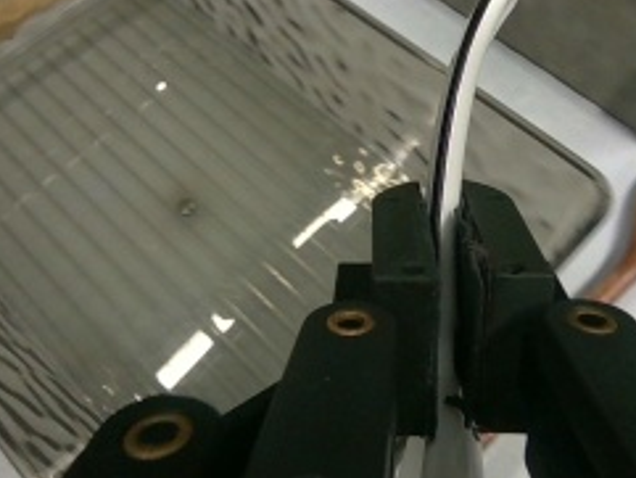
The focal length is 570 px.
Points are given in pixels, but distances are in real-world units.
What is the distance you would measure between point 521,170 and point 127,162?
0.549 feet

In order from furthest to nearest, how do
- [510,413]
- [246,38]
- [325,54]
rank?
[246,38] → [325,54] → [510,413]

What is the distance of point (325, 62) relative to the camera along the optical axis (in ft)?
0.758

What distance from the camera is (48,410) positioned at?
17.9 cm

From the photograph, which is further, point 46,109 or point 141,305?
point 46,109

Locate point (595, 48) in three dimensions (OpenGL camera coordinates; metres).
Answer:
(0.117, 0.081, -0.227)

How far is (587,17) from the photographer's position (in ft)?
0.718

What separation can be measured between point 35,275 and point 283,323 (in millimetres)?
102

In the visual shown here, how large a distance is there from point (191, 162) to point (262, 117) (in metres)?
0.037

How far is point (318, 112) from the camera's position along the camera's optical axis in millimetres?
261

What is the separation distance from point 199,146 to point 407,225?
0.634 ft

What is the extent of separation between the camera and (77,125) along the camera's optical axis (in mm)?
268

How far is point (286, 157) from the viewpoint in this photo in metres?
0.252

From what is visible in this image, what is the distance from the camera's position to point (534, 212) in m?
0.194

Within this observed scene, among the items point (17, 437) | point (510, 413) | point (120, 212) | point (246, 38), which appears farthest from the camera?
point (246, 38)

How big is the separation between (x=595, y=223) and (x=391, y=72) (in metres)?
0.090

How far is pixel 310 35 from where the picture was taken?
0.737 ft

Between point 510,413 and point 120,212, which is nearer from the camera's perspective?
point 510,413

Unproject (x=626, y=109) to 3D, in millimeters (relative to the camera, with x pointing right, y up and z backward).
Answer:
(137, 57, -237)

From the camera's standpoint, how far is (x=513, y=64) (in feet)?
0.864

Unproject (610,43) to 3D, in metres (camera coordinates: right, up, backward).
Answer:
(0.120, 0.080, -0.219)

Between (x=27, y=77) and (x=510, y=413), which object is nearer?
(x=510, y=413)

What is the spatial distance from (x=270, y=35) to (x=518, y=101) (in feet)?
0.383
